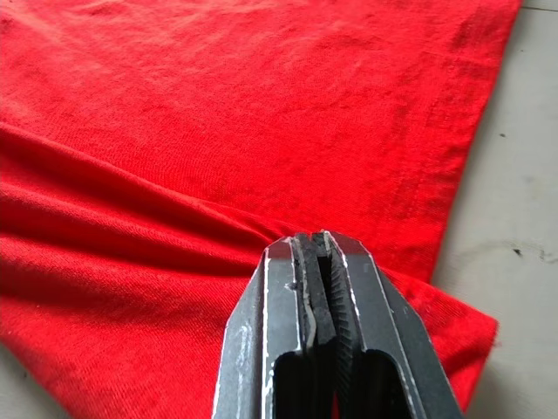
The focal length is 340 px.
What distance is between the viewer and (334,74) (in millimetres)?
159

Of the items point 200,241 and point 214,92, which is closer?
point 200,241

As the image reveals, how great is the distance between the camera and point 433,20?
17.1cm

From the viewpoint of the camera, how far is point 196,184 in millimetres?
129

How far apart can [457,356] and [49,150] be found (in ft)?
0.512

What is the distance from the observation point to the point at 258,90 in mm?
159

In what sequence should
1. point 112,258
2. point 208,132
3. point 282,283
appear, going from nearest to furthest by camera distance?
point 282,283 < point 112,258 < point 208,132

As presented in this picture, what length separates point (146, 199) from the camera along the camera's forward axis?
0.119m

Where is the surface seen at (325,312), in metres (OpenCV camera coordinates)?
(0.009, 0.020, 0.064)

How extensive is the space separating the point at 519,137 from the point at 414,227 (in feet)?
0.188

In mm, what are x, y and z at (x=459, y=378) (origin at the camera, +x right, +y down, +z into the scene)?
(44, 42, 83)

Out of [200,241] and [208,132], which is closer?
[200,241]

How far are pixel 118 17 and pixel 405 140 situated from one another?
0.183 meters

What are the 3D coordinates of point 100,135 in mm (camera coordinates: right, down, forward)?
(-76, -31, 147)

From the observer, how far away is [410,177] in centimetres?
12.4

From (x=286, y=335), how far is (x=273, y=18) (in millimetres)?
179

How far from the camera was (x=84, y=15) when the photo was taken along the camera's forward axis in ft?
0.679

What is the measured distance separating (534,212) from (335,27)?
128mm

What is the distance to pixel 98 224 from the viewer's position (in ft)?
0.366

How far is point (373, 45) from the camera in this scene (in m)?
0.167

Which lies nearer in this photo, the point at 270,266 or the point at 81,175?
the point at 270,266

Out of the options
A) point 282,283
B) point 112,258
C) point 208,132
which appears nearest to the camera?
point 282,283
